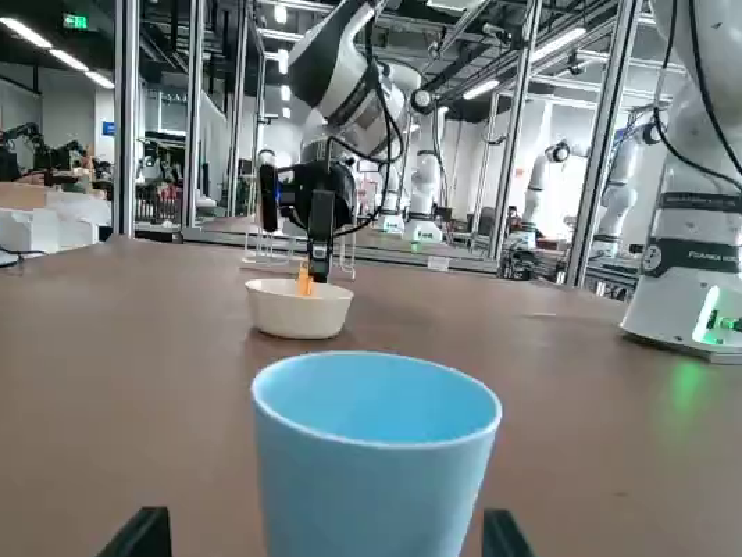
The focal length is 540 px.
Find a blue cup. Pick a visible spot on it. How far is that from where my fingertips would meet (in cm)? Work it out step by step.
Where the fingertips would meet: pixel (329, 516), depth: about 15.6 cm
Blue cup: pixel (357, 545), depth: about 15.0 cm
Ahead = object depth - fingertip depth = 15.0 - 15.6 = -0.6 cm
Right of the fingertips: about 0.8 cm
Down from the fingertips: about 0.6 cm
Total distance = sqrt(ahead^2 + right^2 + down^2) = sqrt((-0.6)^2 + 0.8^2 + 0.6^2) = 1.2 cm
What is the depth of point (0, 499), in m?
0.231
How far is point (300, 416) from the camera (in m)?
0.191
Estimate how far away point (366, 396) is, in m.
0.204
